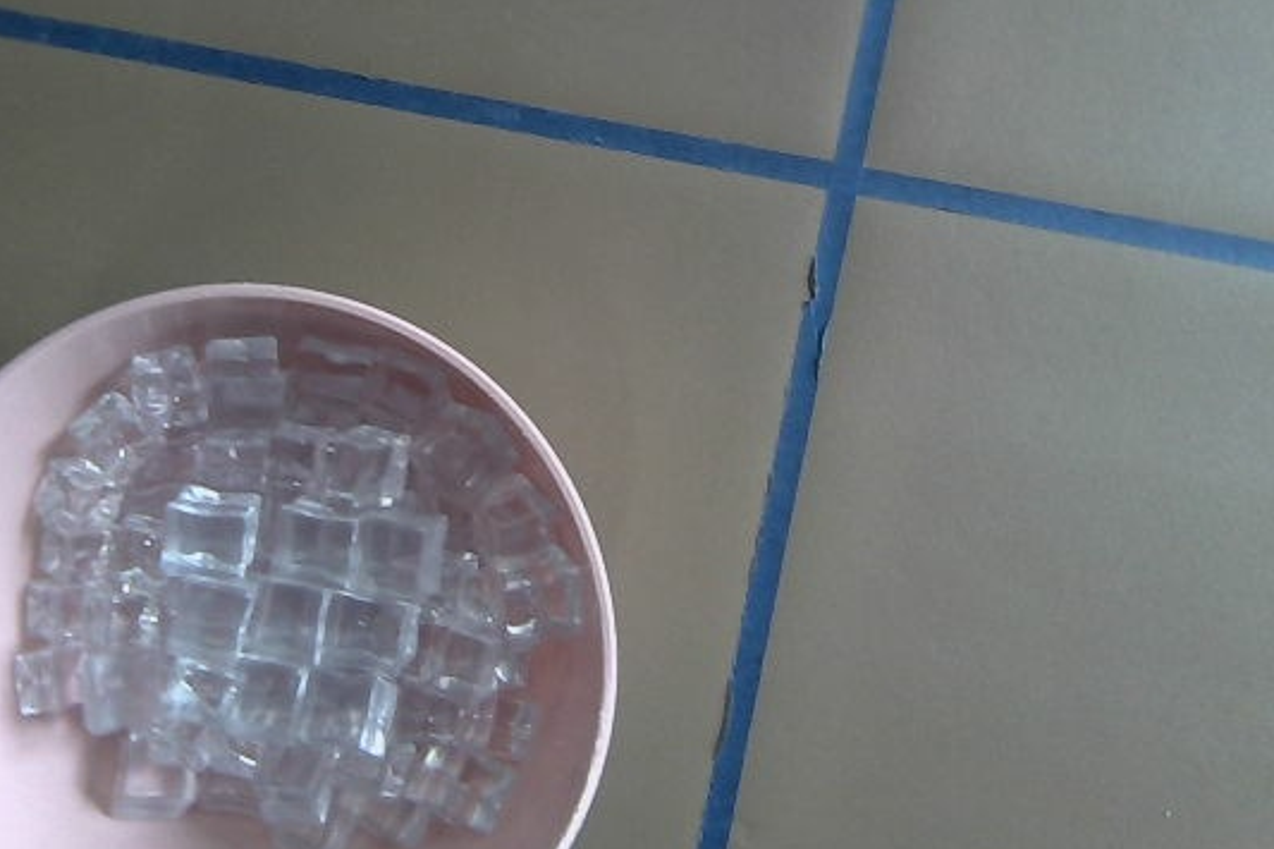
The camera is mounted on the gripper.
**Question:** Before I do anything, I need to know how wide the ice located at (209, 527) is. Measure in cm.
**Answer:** approximately 3 centimetres

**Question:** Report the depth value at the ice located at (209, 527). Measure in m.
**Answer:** approximately 0.33 metres

